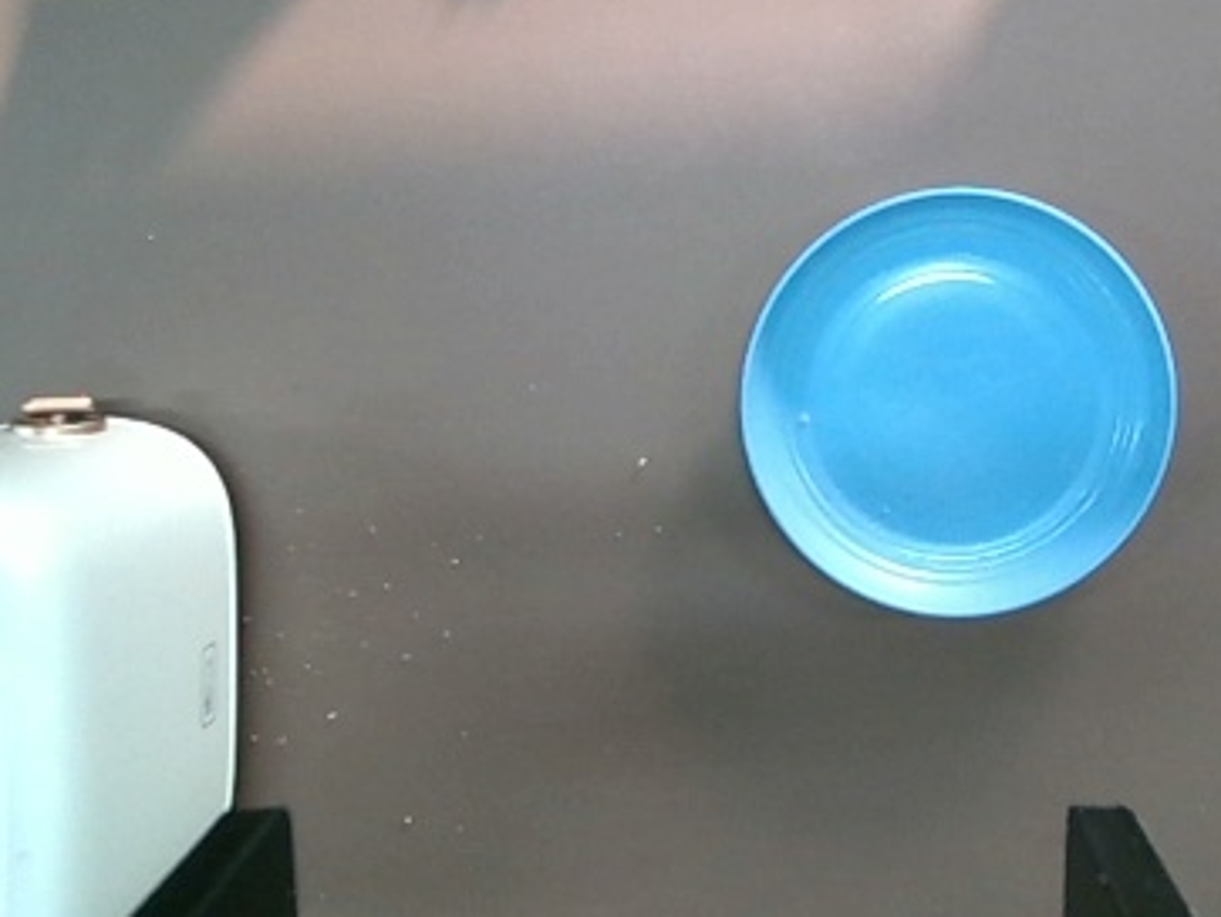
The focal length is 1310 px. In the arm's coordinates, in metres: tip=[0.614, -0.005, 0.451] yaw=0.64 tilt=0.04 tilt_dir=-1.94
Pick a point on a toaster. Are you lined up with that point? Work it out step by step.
Toaster: at (25, 595)
Going straight down, the gripper lands at: (775, 371)
Gap right in the image ≈ -0.271 m
Gap up in the image ≈ -0.059 m
Image right, in the arm's axes = (cos(yaw), sin(yaw)) = (cos(0.64), sin(0.64)) = (0.802, 0.597)
Image up, in the arm's axes = (-sin(yaw), cos(yaw)) = (-0.597, 0.802)
Move = gap right · image right + gap up · image up = -0.271 · (0.802, 0.597) + (-0.059) · (-0.597, 0.802) = (-0.182, -0.209) m
Target = tip + move = (0.614, -0.005) + (-0.182, -0.209) = (0.432, -0.214) m
Length of the move = √((-0.182)² + (-0.209)²) = 0.277 m
Lined up (within 0.02 m)? 0.277 ≥ 0.02, so no
